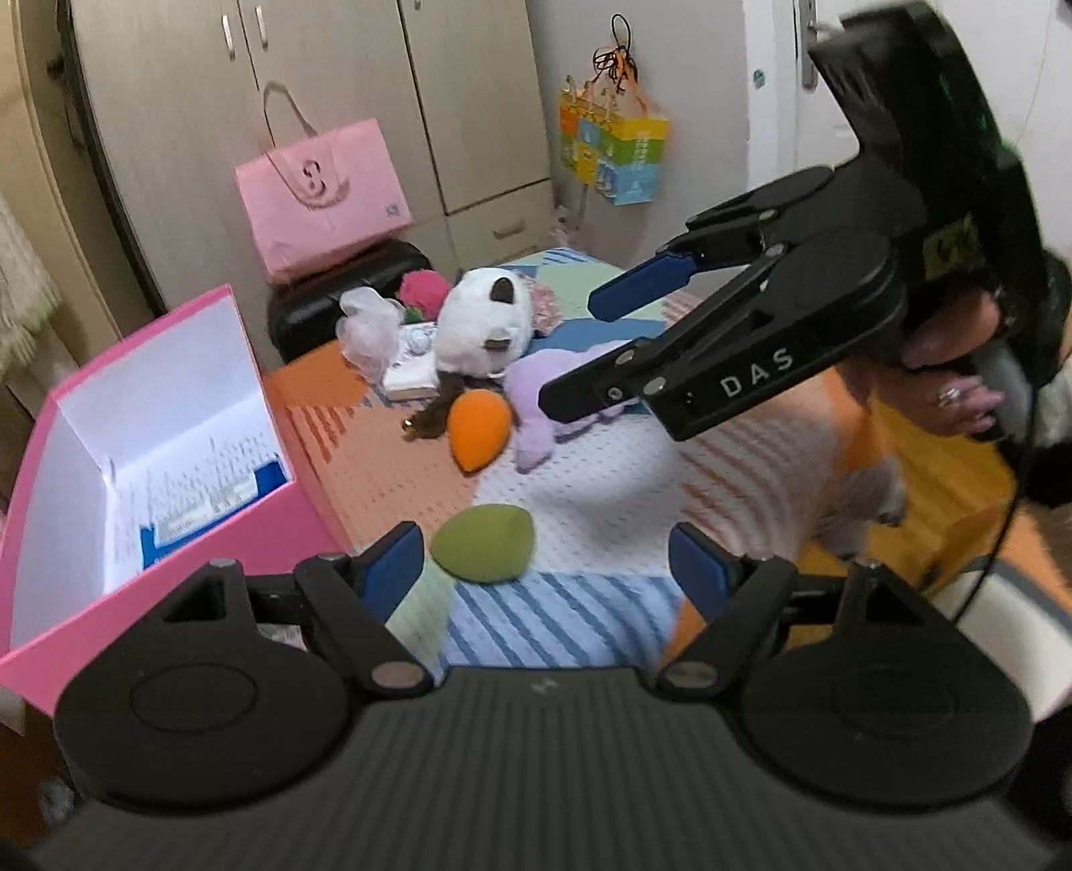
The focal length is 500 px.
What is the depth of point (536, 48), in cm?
105.4
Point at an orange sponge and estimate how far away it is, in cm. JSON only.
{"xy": [478, 429], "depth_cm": 29.7}
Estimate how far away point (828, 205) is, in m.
0.14
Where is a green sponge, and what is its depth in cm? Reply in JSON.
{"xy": [483, 543], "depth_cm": 23.6}
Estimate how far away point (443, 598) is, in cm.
24.0
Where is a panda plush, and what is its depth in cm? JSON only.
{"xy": [485, 329], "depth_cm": 33.2}
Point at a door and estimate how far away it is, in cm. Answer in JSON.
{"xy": [827, 125], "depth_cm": 78.1}
